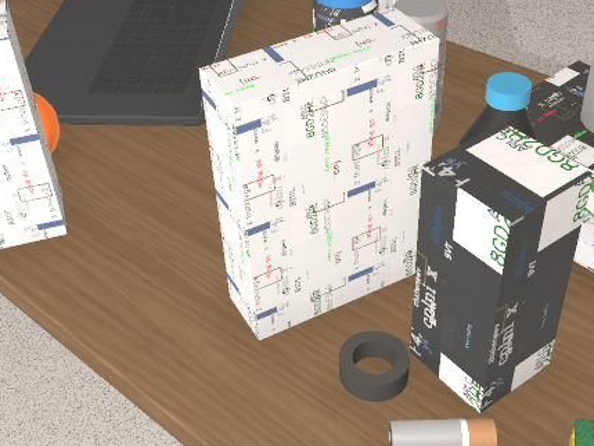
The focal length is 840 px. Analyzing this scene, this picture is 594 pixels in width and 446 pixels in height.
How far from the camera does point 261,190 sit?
57.3cm

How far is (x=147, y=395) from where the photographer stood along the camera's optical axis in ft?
2.069

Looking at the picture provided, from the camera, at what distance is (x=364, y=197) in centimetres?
62.8

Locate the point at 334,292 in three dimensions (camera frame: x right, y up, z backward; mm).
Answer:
(30, -56, -677)

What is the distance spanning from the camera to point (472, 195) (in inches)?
19.94

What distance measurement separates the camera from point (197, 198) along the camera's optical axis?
80.3cm

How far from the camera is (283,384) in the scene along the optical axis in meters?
0.633

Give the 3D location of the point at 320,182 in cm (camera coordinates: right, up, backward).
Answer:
(1.7, 2.9, -59.6)

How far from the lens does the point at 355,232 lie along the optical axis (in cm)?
64.6

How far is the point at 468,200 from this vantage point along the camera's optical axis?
1.671 ft

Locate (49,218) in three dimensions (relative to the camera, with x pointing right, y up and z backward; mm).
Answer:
(-225, 4, -754)

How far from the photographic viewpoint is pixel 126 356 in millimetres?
659

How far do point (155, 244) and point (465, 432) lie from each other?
0.327 metres
